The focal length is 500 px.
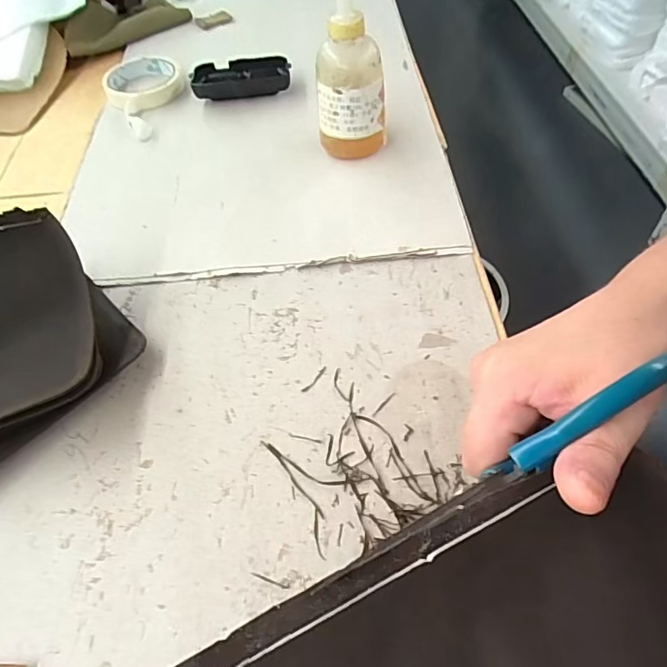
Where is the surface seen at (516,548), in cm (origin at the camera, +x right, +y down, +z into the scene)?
(6.6, 7.7, 18.0)

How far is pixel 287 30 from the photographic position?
2.223ft

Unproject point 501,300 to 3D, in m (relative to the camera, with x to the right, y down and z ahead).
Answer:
(0.335, -0.065, 0.999)

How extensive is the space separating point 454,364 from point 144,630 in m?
0.24

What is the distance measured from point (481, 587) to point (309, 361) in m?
0.21

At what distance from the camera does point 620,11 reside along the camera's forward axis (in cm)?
174.6

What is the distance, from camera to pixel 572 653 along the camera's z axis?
6.36 inches

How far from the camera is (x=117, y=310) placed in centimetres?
40.0

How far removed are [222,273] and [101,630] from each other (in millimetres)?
256

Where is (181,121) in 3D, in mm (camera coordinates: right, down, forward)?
(-168, -234, 553)

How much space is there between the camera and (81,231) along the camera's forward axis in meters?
0.45

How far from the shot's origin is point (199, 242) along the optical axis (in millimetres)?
437

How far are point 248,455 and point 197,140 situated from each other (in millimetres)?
369

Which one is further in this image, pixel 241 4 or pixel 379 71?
pixel 241 4

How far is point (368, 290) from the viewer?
0.40 meters

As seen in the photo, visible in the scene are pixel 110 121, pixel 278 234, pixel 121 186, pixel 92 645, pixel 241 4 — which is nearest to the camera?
pixel 92 645

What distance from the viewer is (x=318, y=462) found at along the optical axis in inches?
12.39

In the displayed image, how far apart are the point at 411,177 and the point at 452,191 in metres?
0.05

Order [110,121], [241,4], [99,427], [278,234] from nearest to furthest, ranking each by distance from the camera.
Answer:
[99,427] < [278,234] < [110,121] < [241,4]

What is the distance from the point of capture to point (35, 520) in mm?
304

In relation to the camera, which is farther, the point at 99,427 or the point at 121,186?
the point at 121,186

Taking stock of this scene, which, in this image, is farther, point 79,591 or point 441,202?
point 441,202

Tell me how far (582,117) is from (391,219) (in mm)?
1782
